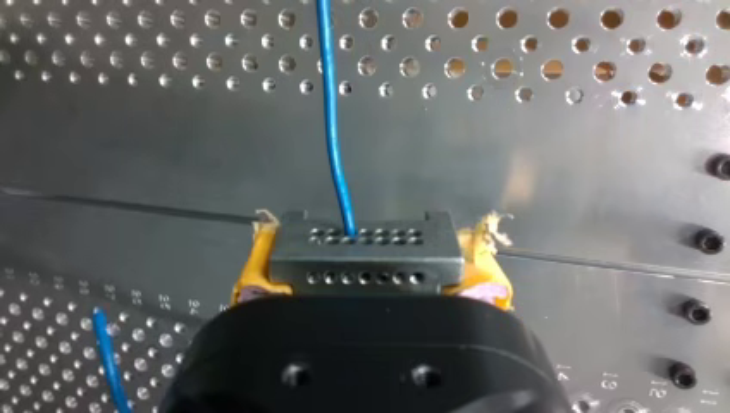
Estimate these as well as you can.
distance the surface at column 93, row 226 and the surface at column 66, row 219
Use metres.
Somewhere around 0.021 m.
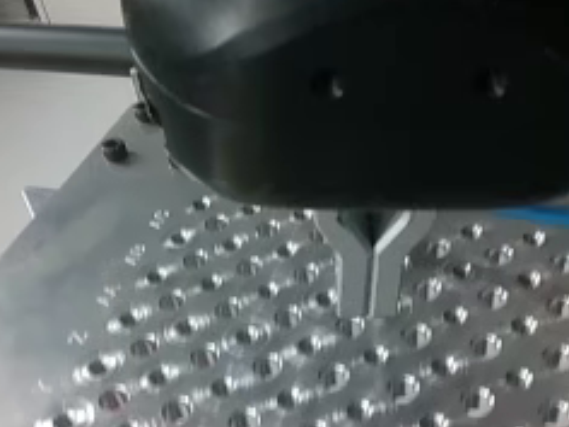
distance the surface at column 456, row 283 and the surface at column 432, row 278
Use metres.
Somewhere around 0.008 m.
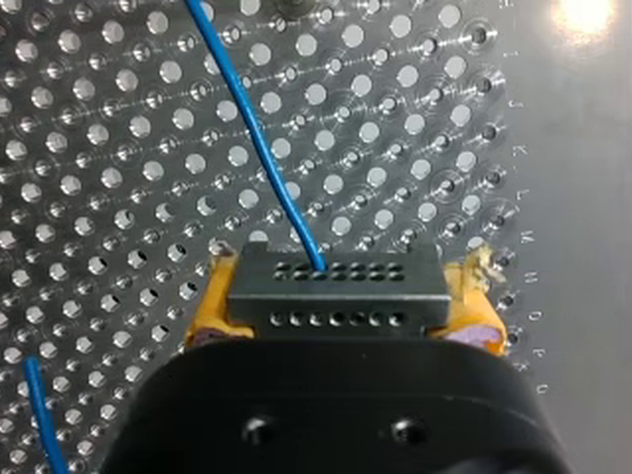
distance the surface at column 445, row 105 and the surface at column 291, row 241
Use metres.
Somewhere around 0.098 m.
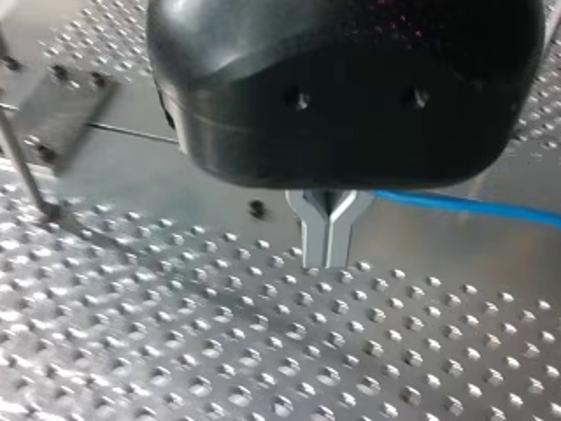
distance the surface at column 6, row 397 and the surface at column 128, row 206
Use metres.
Somewhere around 0.126 m.
